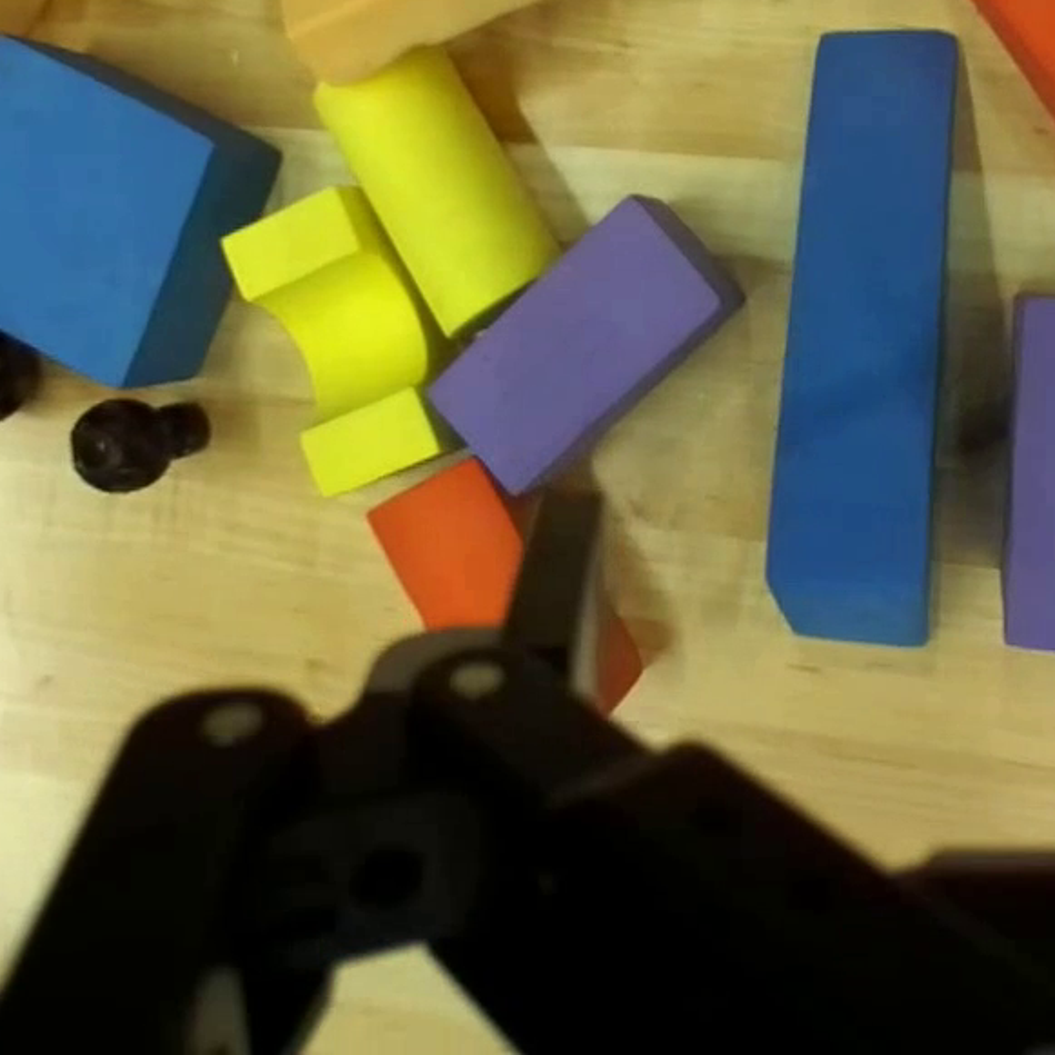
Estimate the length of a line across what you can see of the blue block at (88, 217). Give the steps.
True size ~ 7.9 cm
Endpoints: (34, 347), (144, 84)
Size in the image = sqrt((144 - 34)**2 + (347 - 84)**2) = 285 px
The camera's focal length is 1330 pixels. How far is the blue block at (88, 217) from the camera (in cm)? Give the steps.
Distance from the camera = focal length * true size / size in the image = 1330 * 7.9 / 285 = 36.9 cm
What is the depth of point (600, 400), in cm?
33.8
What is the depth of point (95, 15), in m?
0.398
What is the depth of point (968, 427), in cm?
35.9
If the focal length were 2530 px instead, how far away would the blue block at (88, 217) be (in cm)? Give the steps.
Distance from the camera = focal length * true size / size in the image = 2530 * 7.9 / 285 = 70.1 cm
